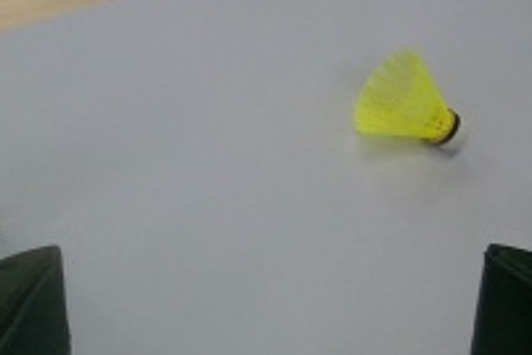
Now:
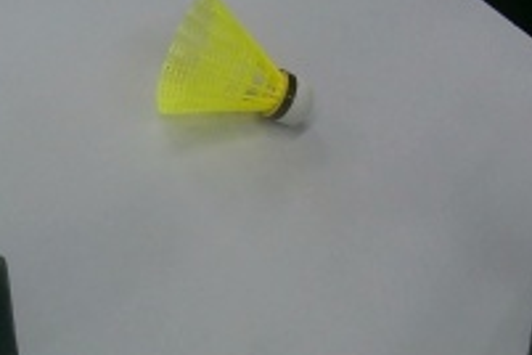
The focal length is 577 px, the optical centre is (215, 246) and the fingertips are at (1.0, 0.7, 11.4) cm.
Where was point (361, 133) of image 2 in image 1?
[497, 162]
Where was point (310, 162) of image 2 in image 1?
[456, 180]
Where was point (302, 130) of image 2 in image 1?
[454, 155]
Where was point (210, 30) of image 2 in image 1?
[402, 75]
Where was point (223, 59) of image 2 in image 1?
[408, 98]
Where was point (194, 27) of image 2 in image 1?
[390, 71]
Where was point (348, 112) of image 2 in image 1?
[493, 146]
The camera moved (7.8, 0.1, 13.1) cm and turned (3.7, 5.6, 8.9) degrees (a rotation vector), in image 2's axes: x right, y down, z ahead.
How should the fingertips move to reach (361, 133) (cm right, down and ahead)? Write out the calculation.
Same point in image 1: (497, 162)
Lens distortion: small
Without the rotation = (497, 162) rotated by (-3.7, -5.6, -8.9) degrees = (416, 166)
Shift in x = 416 − 361 = 55 px
Pixels from centre = 416 − 215 = 201 px
Depth = (focal length × move right − pixels from centre × move ahead) ÷ shift = (577 × 7.8 − 201 × 13.1) ÷ 55 = (4500.6 − 2633.1) ÷ 55 = 1867.5 ÷ 55 = 34.0 cm
Right of the camera = (x − centre x) × depth ÷ focal length = (361 − 215) × 34.0 ÷ 577 = 8.6 cm
Down from the camera = (y − centre y) × depth ÷ focal length = (133 − 246) × 34.0 ÷ 577 = -6.7 cm
Offset = (right, down, depth) − fingertips = (8.6, -6.7, 34.0) − (1.0, 0.7, 11.4) = (7.6, -7.4, 22.6) cm
Is that point where the fingertips would close? no
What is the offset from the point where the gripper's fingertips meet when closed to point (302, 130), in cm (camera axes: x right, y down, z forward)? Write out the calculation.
Same point in image 1: (454, 155)
Lens distortion: small
Without the rotation = (454, 155) rotated by (-3.7, -5.6, -8.9) degrees = (375, 165)
Shift in x = 375 − 302 = 73 px
Pixels from centre = 375 − 215 = 160 px
Depth = (focal length × move right − pixels from centre × move ahead) ÷ shift = (577 × 7.8 − 160 × 13.1) ÷ 73 = (4500.6 − 2096) ÷ 73 = 2404.6 ÷ 73 = 32.9 cm
Right of the camera = (x − centre x) × depth ÷ focal length = (302 − 215) × 32.9 ÷ 577 = 5.0 cm
Down from the camera = (y − centre y) × depth ÷ focal length = (130 − 246) × 32.9 ÷ 577 = -6.6 cm
Offset = (right, down, depth) − fingertips = (5.0, -6.6, 32.9) − (1.0, 0.7, 11.4) = (4.0, -7.3, 21.5) cm
Is that point where the fingertips would close? no
